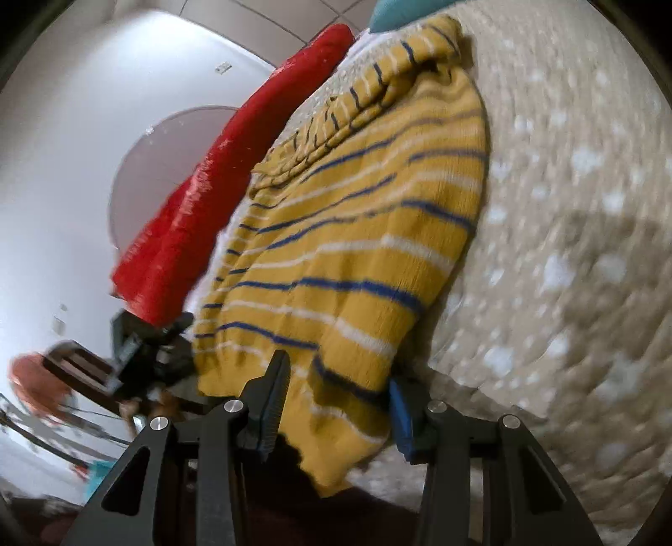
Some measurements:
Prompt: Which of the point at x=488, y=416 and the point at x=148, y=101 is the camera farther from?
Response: point at x=148, y=101

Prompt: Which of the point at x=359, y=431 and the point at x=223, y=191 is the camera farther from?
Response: point at x=223, y=191

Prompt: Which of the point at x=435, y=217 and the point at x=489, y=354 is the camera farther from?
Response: point at x=435, y=217

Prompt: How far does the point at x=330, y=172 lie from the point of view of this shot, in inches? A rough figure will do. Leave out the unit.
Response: 9

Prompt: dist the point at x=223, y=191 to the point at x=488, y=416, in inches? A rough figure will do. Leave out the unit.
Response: 29

